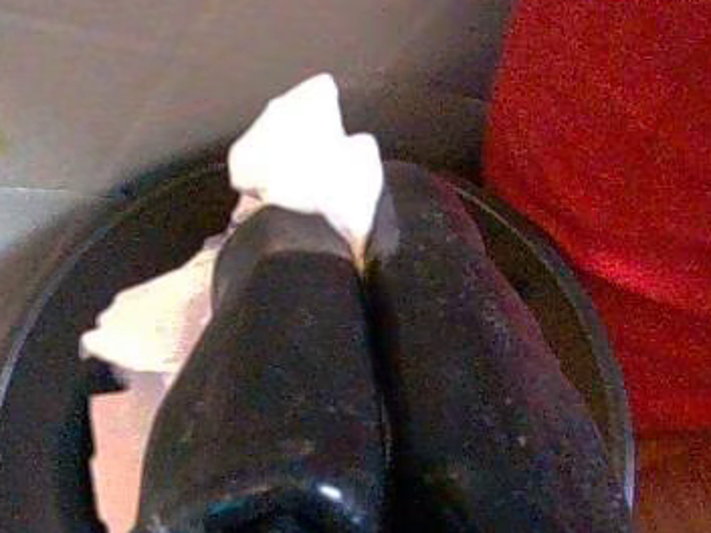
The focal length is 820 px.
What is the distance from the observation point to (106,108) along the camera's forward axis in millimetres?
315

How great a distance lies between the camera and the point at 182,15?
0.286 m

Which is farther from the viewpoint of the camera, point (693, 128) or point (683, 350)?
point (683, 350)

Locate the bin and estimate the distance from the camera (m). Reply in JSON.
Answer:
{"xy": [33, 386], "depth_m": 0.369}

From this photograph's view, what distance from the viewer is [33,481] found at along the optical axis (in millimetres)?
371

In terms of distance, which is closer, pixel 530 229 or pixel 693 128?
pixel 693 128

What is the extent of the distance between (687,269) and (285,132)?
0.260 meters

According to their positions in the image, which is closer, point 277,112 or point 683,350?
point 277,112

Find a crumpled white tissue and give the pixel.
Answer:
[310, 156]

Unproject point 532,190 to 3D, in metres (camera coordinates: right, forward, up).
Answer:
(0.071, 0.331, 0.030)

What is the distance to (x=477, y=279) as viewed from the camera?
0.071 meters

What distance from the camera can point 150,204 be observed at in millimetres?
368

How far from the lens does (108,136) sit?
1.088 feet

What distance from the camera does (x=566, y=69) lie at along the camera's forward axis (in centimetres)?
26.7

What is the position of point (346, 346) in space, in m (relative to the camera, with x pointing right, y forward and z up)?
(-0.001, 0.061, -0.006)

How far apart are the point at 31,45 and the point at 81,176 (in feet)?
0.283

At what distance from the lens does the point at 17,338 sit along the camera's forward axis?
0.356 meters

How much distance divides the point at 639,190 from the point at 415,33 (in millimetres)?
122

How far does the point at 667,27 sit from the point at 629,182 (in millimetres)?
70
